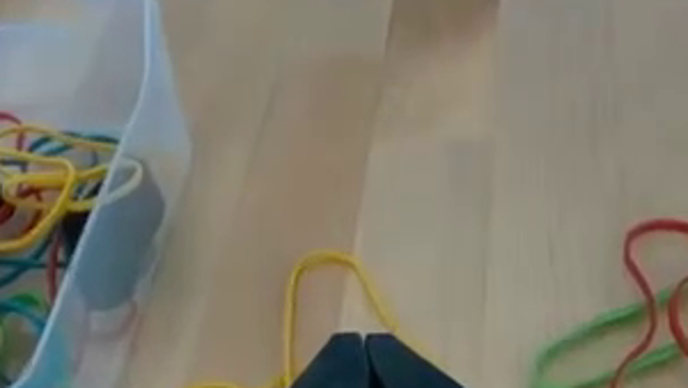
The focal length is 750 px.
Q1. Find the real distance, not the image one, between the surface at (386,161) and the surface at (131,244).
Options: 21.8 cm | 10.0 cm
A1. 10.0 cm

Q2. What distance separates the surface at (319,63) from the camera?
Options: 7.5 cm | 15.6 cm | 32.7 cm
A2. 32.7 cm

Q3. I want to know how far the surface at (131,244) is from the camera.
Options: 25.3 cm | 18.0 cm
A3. 25.3 cm

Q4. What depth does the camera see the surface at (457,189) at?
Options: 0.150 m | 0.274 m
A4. 0.274 m

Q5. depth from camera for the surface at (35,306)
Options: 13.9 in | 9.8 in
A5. 9.8 in

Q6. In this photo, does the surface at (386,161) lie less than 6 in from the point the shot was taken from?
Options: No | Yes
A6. No

